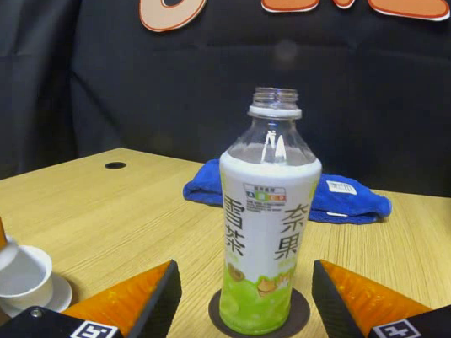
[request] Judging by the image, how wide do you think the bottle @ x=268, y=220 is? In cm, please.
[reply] Something like 4.4 cm.
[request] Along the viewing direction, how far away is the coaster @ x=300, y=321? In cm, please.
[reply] Approximately 18.4 cm.
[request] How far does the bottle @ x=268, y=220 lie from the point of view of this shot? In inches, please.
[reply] That's 5.0 in.
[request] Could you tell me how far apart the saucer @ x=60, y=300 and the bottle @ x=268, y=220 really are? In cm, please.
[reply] Straight line: 21.1 cm.
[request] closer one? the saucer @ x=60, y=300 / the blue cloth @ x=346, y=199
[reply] That's the saucer.
